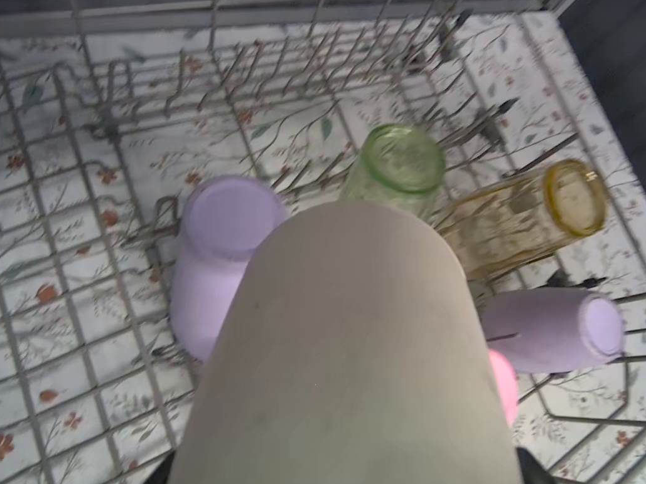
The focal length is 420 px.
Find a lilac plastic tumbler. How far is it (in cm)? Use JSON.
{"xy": [556, 330], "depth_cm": 34.8}
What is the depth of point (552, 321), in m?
0.352
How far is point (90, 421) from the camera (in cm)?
32.4
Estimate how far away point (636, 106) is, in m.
0.675
